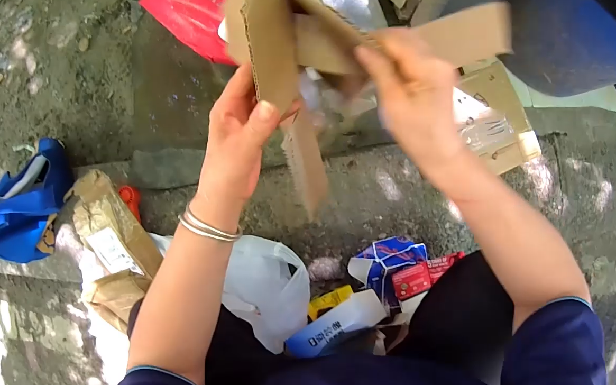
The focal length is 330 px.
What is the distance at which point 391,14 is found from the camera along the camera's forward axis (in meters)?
0.651

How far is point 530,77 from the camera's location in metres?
0.583

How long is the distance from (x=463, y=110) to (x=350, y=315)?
1.343 ft

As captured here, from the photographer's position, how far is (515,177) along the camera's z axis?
62.8 centimetres

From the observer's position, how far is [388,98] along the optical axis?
25.5 cm

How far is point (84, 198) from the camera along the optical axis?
53.4 cm

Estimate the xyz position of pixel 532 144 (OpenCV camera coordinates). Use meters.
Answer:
(0.417, -0.099, 0.500)

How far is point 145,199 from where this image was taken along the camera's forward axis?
0.625m

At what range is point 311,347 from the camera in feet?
1.577

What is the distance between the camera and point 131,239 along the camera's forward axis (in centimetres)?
54.2

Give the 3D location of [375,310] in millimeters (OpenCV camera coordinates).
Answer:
(113, 194, 510)

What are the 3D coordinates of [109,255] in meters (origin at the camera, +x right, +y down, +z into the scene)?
(-0.385, 0.115, 0.539)

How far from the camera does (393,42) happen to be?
0.783 feet
